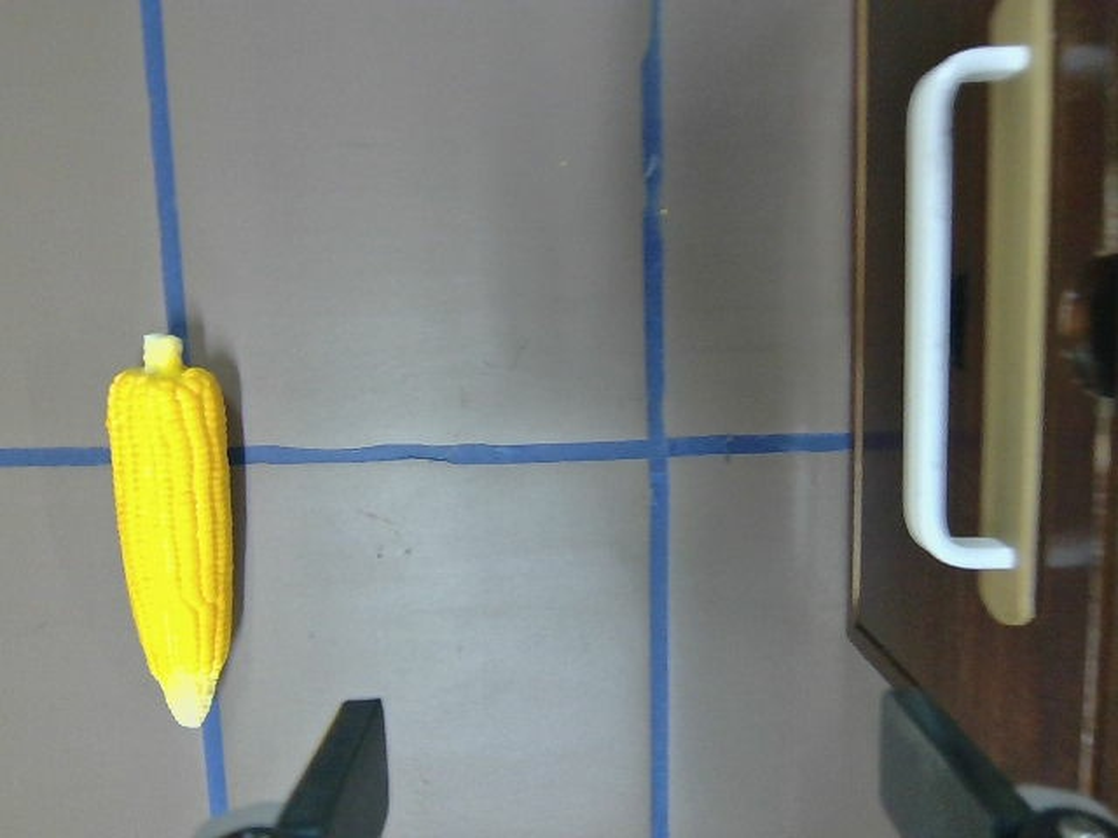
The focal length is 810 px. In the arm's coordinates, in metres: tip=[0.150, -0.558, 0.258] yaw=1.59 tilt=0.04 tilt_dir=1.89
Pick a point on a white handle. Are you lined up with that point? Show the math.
White handle: at (984, 61)
Spot straight below the gripper: (571, 480)
Gap right in the picture ≈ 0.123 m
Gap up in the picture ≈ 0.155 m
Picture right, in the arm's axes = (cos(yaw), sin(yaw)) = (cos(1.59), sin(1.59)) = (-0.019, 1.000)
Picture up, in the arm's axes = (-sin(yaw), cos(yaw)) = (-1.000, -0.019)
Move = gap right · picture right + gap up · picture up = 0.123 · (-0.019, 1.000) + 0.155 · (-1.000, -0.019) = (-0.157, 0.120) m
New position = tip + move = (0.150, -0.558) + (-0.157, 0.120) = (-0.007, -0.438) m
Distance to move = √((-0.157)² + 0.120²) = 0.198 m
Lined up (within 0.02 m)? 0.198 ≥ 0.02, so no
